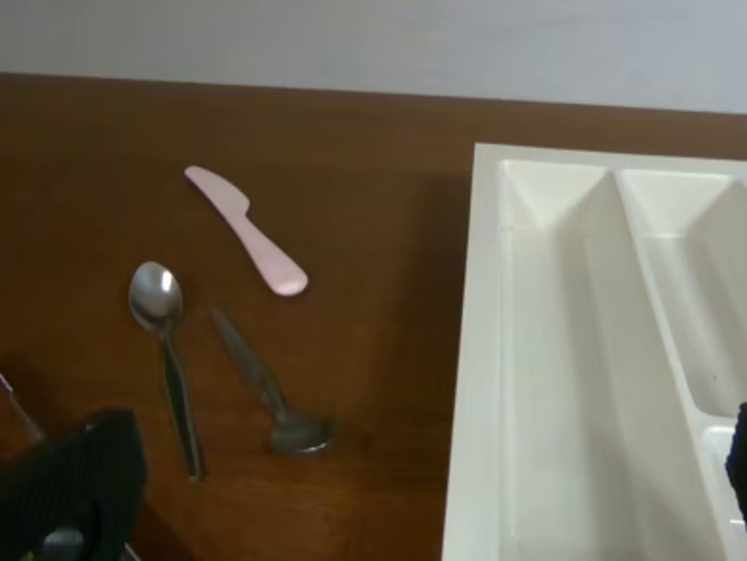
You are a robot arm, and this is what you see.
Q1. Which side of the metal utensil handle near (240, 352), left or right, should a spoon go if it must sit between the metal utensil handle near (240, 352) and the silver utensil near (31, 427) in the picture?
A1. left

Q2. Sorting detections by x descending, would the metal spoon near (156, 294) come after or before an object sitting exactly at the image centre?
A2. after

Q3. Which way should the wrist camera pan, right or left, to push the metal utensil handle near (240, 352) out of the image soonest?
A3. right

